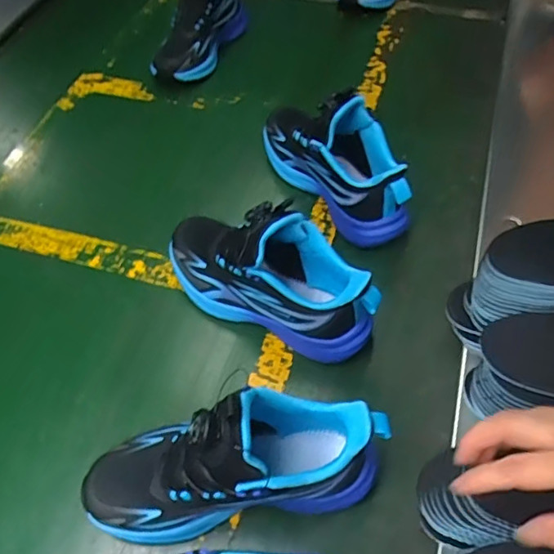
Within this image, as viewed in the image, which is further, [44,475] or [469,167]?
[469,167]

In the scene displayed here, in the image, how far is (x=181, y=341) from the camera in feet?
1.873

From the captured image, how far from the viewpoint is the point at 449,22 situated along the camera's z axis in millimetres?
949

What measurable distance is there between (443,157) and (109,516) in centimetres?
57.0

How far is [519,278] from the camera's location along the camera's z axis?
1.443ft

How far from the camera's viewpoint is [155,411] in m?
0.524

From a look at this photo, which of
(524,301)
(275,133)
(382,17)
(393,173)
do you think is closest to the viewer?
(524,301)

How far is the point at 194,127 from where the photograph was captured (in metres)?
0.792

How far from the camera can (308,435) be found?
463 millimetres

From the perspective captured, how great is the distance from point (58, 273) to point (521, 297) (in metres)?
0.490

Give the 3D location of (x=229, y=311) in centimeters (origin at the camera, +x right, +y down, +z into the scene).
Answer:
(-4.9, 3.6, 54.9)

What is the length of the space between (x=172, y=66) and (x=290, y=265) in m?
0.413

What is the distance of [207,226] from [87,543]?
320mm

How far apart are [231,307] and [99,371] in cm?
15.4

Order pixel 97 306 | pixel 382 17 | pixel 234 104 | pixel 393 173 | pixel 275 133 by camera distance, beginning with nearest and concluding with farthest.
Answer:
pixel 393 173 < pixel 97 306 < pixel 275 133 < pixel 234 104 < pixel 382 17

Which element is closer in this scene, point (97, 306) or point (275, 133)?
point (97, 306)

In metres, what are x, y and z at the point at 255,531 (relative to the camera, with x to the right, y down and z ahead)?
(-0.018, 0.211, 0.444)

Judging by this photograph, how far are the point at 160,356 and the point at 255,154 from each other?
31.8cm

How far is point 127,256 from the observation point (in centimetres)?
63.2

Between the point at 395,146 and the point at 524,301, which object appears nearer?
the point at 524,301

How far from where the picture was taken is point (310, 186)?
0.662m

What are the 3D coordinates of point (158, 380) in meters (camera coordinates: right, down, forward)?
(-0.121, 0.106, 0.548)

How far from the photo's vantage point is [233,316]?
55.2 centimetres
